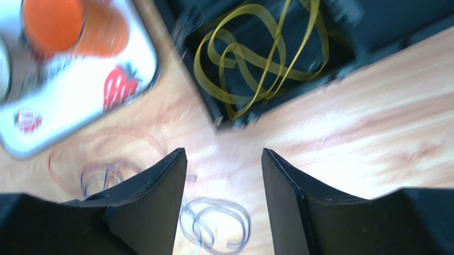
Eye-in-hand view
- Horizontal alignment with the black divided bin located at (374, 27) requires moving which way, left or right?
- Right.
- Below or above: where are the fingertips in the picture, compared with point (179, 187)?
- Above.
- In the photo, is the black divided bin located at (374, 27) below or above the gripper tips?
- Above.
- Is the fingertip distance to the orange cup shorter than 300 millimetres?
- Yes.
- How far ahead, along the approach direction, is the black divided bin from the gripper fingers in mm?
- 173 millimetres.
